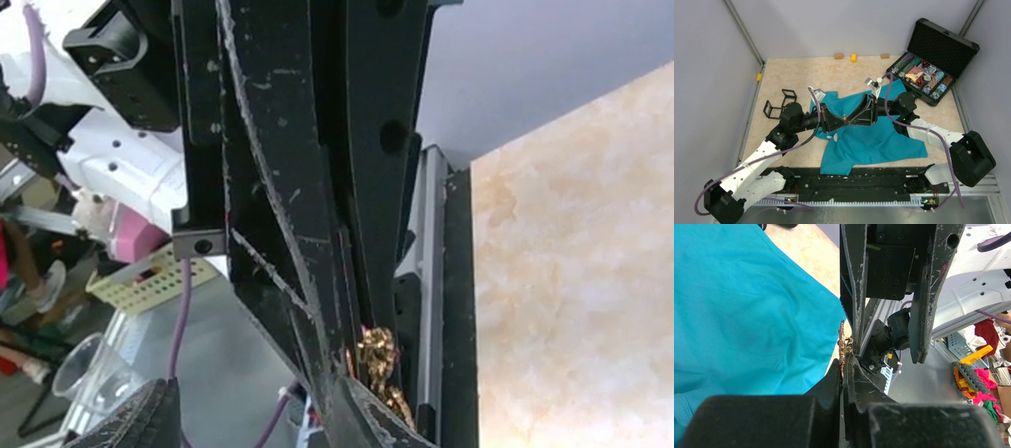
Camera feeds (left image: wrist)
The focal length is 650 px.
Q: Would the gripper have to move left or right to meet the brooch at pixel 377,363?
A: right
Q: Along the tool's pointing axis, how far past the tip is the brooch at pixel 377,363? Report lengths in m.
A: 0.005
